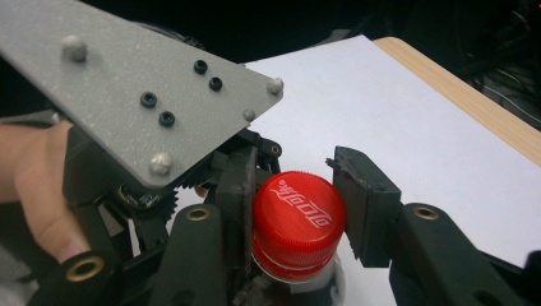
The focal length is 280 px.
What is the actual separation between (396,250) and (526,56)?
6.585ft

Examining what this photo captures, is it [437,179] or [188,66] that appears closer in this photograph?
[188,66]

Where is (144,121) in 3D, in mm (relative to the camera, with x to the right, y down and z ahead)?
(-29, -8, 65)

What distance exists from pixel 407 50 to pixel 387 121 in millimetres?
243

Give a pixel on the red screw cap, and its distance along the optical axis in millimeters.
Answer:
(296, 212), 102 millimeters

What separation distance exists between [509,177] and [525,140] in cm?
10.5

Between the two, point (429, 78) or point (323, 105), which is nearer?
point (323, 105)

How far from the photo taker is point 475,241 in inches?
11.35

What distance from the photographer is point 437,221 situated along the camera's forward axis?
8.1cm

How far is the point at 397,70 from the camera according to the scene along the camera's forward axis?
0.48m

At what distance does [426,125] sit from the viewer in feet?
1.30

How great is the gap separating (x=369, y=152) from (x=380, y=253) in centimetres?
28.8

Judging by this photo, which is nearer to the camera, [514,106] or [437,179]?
[437,179]

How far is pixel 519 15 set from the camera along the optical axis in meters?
1.40

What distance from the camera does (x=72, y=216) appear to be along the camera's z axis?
0.09m

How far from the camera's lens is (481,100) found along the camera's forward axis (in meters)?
0.46

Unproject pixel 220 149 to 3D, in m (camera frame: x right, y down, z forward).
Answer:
(-0.025, -0.002, 0.140)

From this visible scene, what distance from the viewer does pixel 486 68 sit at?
57.70 inches
